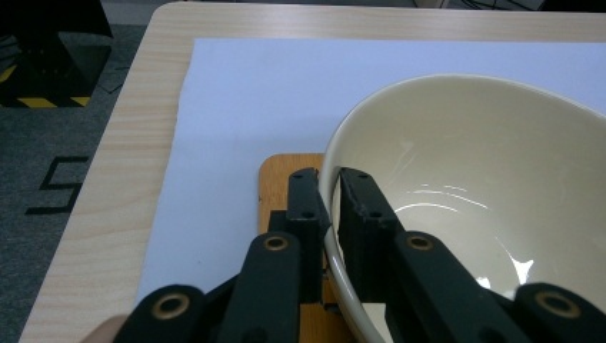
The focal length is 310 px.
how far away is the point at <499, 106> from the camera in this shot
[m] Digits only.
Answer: 0.12
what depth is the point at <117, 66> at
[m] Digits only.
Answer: 1.23
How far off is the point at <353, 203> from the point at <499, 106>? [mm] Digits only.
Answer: 82
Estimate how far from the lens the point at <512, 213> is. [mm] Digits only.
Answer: 134
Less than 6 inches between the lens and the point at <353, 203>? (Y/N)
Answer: Y
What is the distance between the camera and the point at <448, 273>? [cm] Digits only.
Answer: 5
